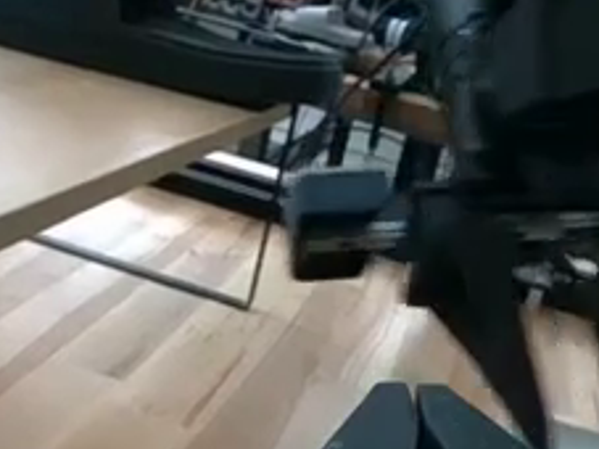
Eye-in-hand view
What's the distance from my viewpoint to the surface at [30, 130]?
Approximately 13.5 inches.
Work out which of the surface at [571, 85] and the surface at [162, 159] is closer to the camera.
The surface at [571, 85] is nearer.
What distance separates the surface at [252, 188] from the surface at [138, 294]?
My estimate is 9.4 inches.
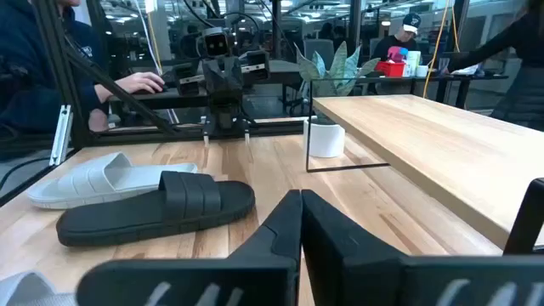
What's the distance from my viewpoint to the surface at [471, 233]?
Approximately 14.9 inches.
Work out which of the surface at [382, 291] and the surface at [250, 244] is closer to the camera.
The surface at [382, 291] is nearer.
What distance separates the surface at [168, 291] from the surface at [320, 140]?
My estimate is 23.6 inches.
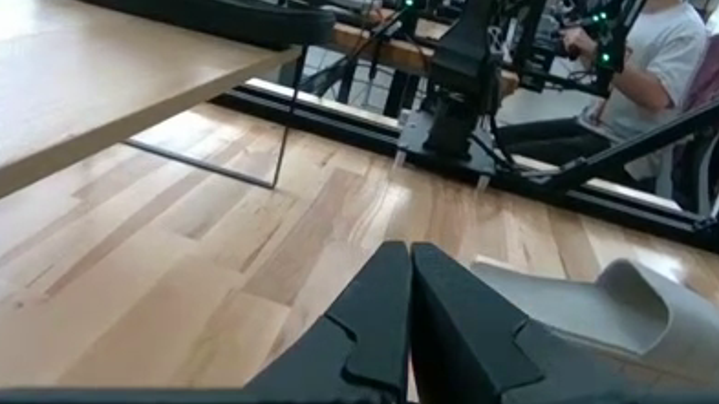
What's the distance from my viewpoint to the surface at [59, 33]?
Approximately 14.0 inches.
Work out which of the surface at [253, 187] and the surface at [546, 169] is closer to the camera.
The surface at [253, 187] is nearer.
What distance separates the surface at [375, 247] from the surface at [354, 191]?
My estimate is 4.7 inches.
